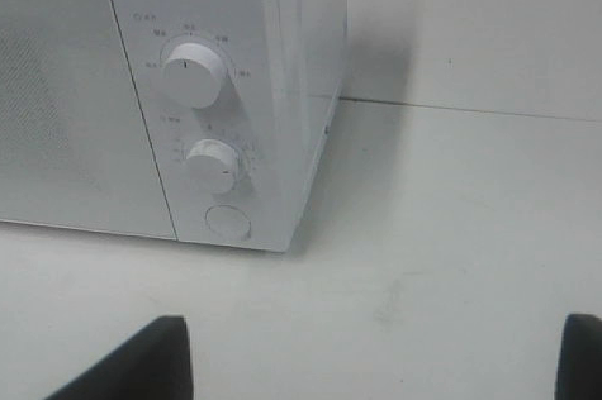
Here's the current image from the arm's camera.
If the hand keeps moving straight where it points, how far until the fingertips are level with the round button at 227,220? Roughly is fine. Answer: About 35 centimetres.
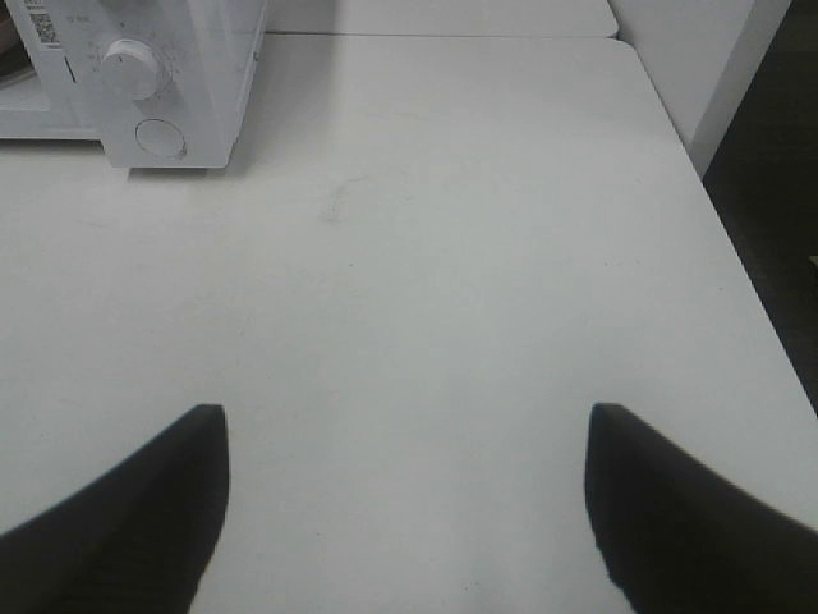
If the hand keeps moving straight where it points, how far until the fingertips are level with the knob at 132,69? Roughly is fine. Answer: About 35 centimetres.
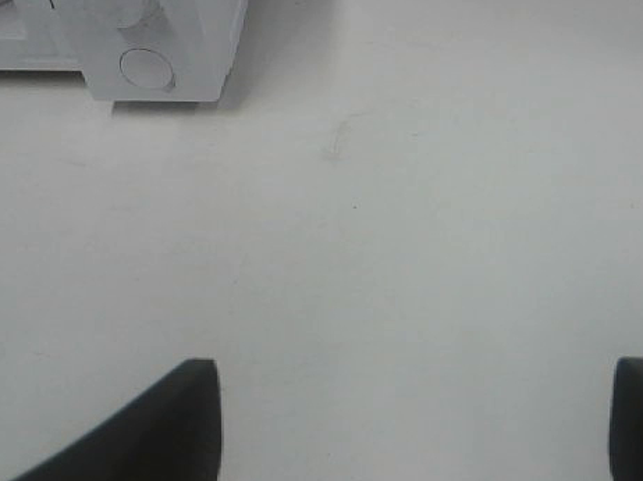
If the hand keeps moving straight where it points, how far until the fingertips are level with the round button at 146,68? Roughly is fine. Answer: About 40 centimetres.
